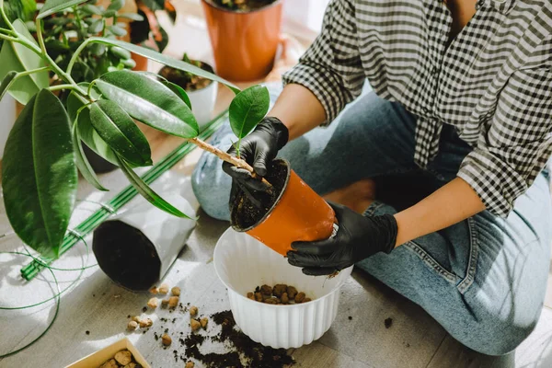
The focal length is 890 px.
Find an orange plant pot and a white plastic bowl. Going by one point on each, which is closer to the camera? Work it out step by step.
Orange plant pot: pixel (293, 217), depth ≈ 129.0 cm
White plastic bowl: pixel (273, 270), depth ≈ 157.0 cm
Comparison: 129.0 < 157.0
Closer: orange plant pot
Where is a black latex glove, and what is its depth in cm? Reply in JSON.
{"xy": [345, 243], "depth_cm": 137.8}
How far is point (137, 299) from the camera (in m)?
1.63
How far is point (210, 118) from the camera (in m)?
2.02
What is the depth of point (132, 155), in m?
1.19
